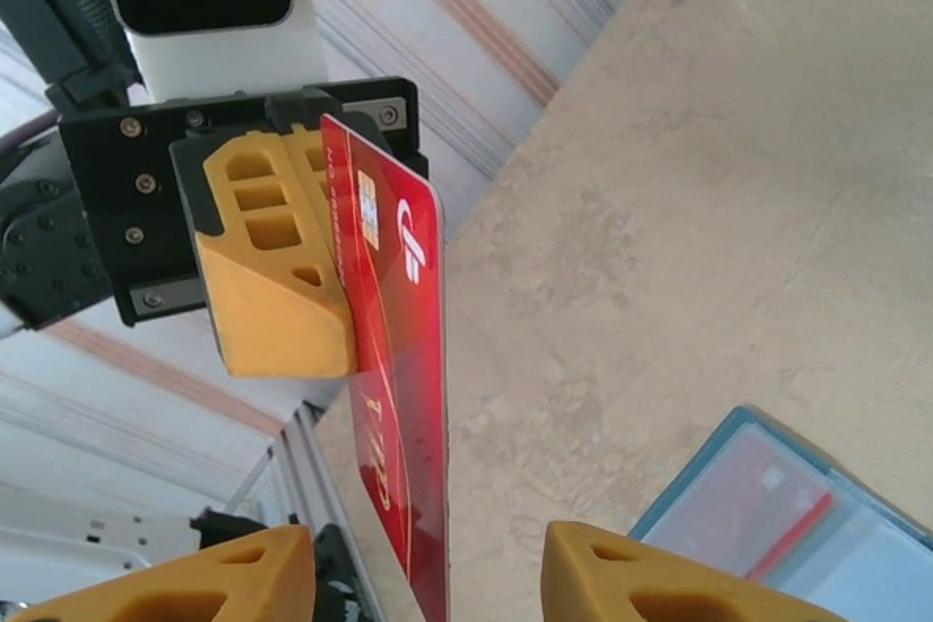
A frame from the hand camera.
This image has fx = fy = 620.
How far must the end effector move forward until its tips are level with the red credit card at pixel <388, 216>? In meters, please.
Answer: About 0.019 m.
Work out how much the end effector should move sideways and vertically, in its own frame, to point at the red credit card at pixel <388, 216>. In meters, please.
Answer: 0.006 m to the left and 0.046 m up.
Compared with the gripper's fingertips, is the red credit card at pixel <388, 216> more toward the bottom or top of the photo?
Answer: Top.
